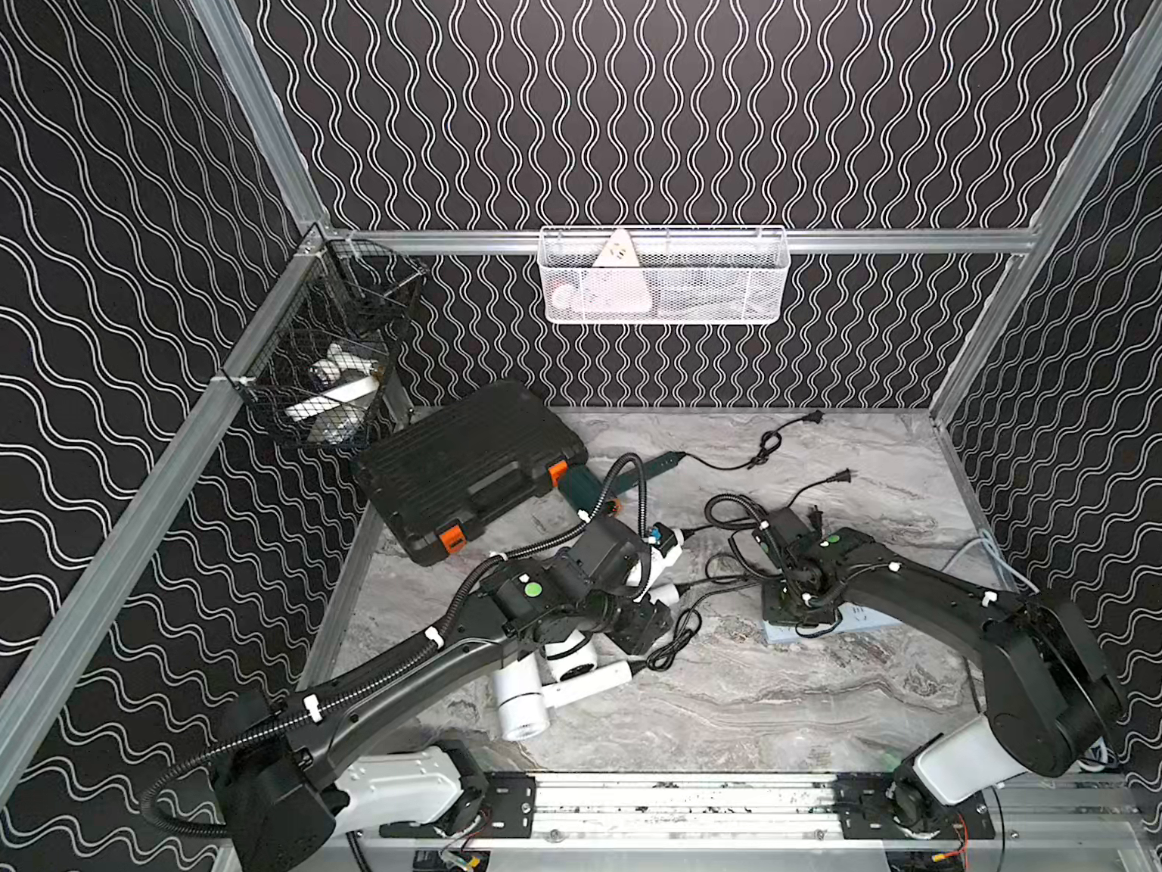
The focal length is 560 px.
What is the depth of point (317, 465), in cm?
95.9
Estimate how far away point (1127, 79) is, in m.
0.760
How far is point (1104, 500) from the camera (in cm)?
80.8
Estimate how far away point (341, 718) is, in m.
0.423
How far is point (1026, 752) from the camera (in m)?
0.467
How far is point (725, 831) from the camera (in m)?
0.750
